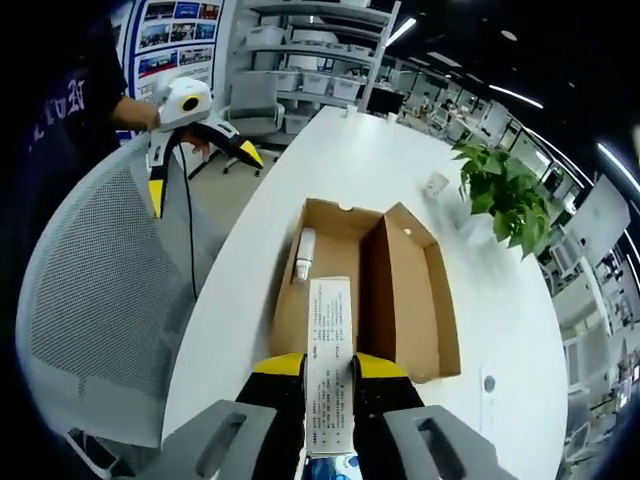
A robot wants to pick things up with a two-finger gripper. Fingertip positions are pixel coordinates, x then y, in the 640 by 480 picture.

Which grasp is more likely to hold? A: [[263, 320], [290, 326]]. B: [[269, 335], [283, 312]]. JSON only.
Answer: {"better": "A", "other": "too_narrow"}

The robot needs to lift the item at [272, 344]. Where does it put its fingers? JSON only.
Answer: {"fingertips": [[266, 323], [286, 326]]}

